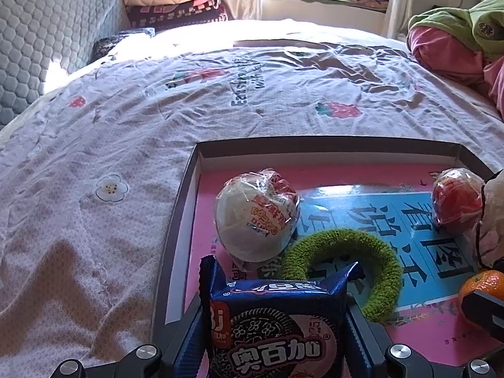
Rebuilding this photo as paper cutout layers, should the wrapped white-and-red ball at (256, 216) be placed behind the blue cookie packet at (276, 344)? Format: JSON
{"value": "yes"}
If depth keying removed only the more distant of the blue cookie packet at (276, 344) and the wrapped white-and-red ball at (256, 216), would the wrapped white-and-red ball at (256, 216) stay in the picture? Format: JSON
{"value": "no"}
